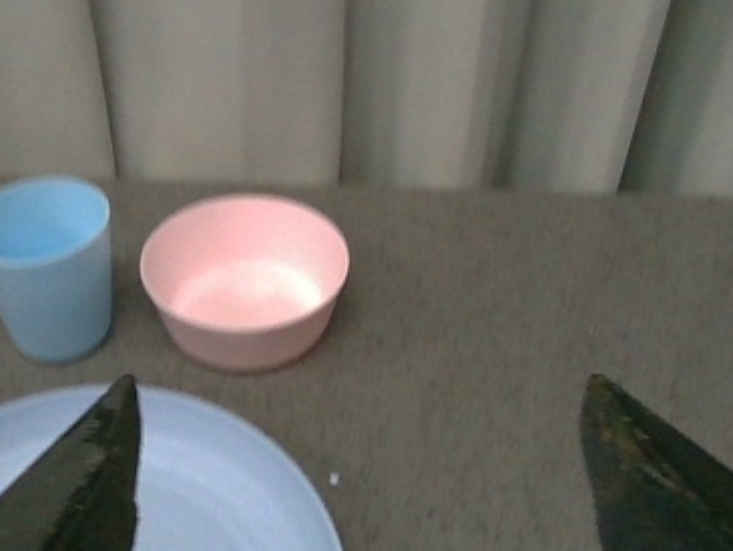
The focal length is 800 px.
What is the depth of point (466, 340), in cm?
46.8
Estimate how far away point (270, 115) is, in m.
0.57
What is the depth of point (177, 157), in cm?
60.6
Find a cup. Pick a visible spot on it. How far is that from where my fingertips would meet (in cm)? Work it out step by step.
Where the fingertips would meet: pixel (344, 396), depth ≈ 10.0 cm
Cup: pixel (37, 236), depth ≈ 46.3 cm
Ahead = object depth - fingertip depth = 46.3 - 10.0 = 36.3 cm
Right of the fingertips ≈ -15.0 cm
Down from the fingertips ≈ -1.1 cm
Distance = √(ahead² + right² + down²) = √(36.3² + (-15.0)² + (-1.1)²) = 39.3 cm
